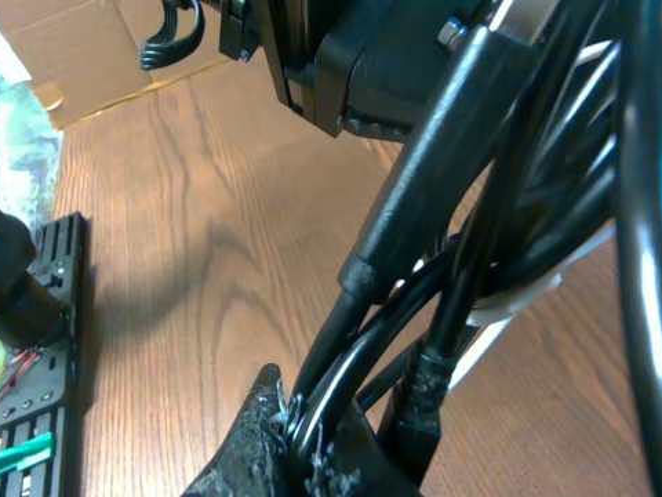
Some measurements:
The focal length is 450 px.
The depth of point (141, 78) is 0.830 metres.
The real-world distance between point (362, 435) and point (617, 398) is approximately 0.328 metres.
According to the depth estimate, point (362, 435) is 0.069 metres from the camera.
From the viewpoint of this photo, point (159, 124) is 0.745 metres away.
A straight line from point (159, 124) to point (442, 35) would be 0.740 metres long.
